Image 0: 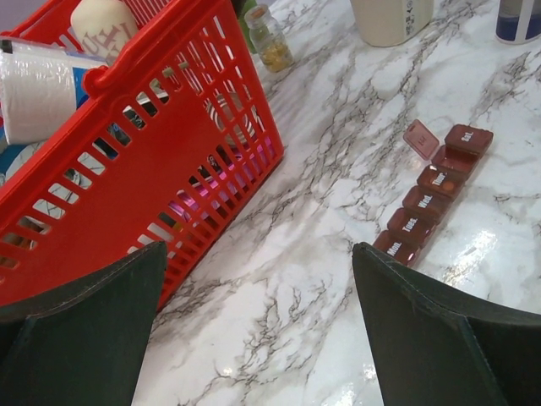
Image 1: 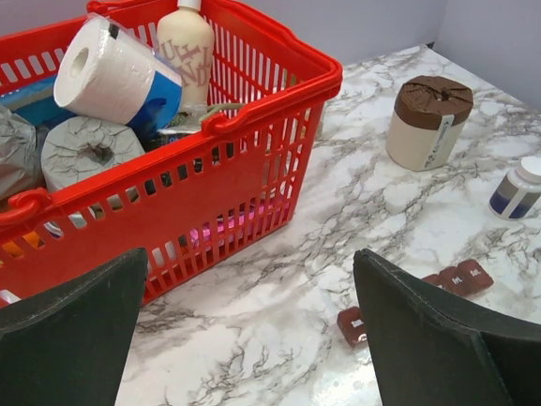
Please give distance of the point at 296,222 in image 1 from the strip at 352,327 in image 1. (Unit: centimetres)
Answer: 18.0 cm
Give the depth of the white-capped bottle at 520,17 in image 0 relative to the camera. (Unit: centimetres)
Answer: 37.1 cm
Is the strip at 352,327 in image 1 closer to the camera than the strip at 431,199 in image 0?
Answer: no
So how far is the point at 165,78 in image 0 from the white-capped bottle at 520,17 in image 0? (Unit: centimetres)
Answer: 39.7 cm
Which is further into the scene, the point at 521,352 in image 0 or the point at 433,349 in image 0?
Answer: the point at 433,349 in image 0
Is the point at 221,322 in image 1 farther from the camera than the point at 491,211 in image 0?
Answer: yes
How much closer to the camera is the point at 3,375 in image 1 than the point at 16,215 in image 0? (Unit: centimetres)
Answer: 16.0 cm
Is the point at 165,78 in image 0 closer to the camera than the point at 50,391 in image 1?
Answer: no
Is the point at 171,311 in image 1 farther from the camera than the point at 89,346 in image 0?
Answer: yes
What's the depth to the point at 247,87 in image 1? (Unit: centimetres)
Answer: 50.4 cm
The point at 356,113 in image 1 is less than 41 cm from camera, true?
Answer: no
